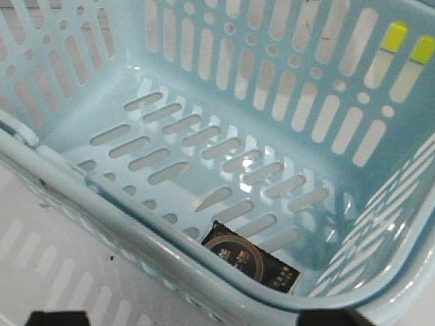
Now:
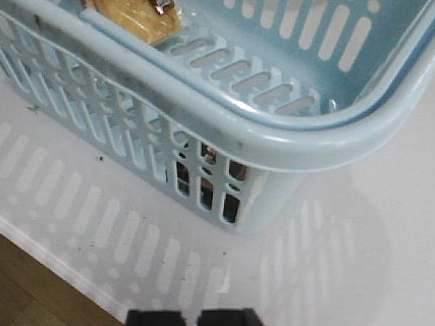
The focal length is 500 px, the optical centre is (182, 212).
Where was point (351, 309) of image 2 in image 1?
out of view
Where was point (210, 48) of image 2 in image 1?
[222, 137]
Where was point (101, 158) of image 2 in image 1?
[112, 258]
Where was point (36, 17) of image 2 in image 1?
[41, 181]
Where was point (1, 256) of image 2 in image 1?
hidden
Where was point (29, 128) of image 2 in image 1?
[39, 226]
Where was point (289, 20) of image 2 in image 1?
[301, 116]
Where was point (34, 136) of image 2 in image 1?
[44, 234]
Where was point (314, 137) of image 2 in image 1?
hidden
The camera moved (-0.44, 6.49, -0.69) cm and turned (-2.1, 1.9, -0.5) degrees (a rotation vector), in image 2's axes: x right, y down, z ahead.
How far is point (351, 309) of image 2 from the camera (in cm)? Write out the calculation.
Same point in image 1: out of view, so can't triangulate
Depth by eye ≈ 36.5 cm
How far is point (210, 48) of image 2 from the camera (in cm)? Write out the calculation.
Same point in image 1: (222, 137)
Lens distortion: small
Corrected for the turn = (222, 137) rotated by (2.1, -1.9, 0.5) degrees = (206, 119)
Shift in y = 119 - 48 = 71 px
Pixels from centre = 119 - 212 = -93 px
Depth = (focal length · move down - pixels from centre · move ahead) / shift = (500 · 6.49 - (-93) · (-0.69)) / 71 = (3245 - 64.17) / 71 = 3180.83 / 71 = 44.8 cm
